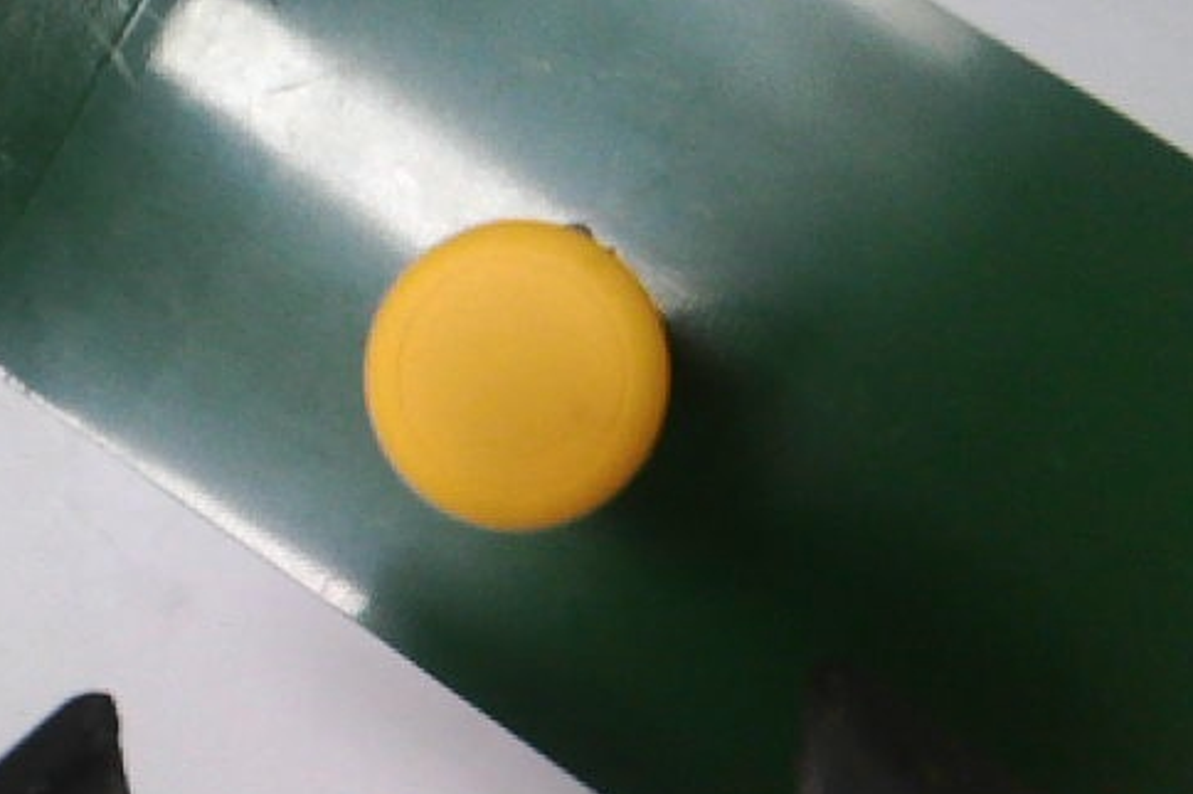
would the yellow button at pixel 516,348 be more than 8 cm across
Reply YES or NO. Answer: NO
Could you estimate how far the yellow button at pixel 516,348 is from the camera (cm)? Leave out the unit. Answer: 14.7
